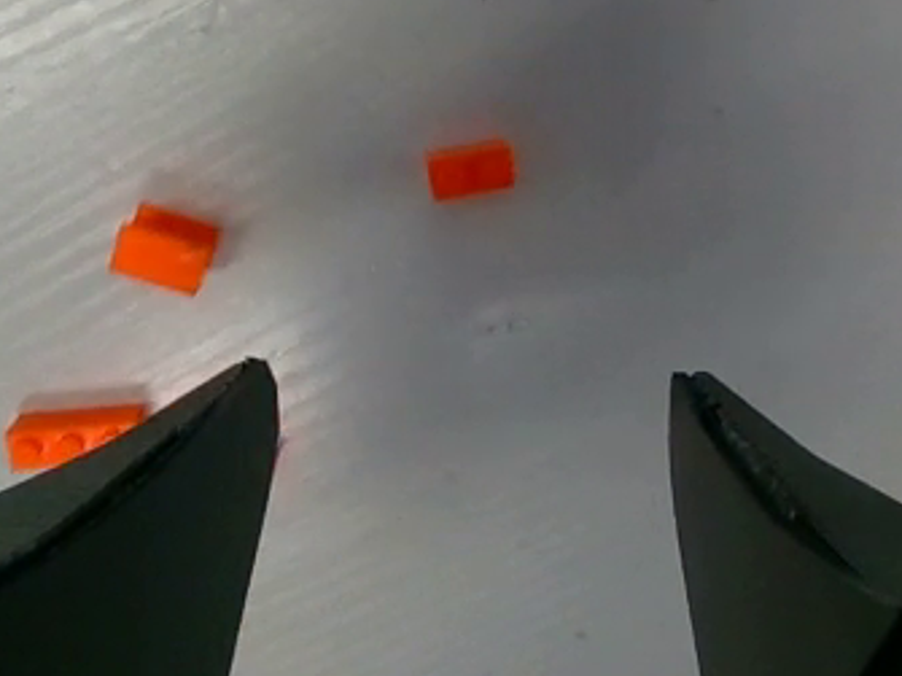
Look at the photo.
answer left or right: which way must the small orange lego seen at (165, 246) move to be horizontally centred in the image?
right
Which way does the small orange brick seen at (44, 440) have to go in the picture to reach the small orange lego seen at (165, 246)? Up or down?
up
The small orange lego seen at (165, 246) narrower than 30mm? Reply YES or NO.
YES
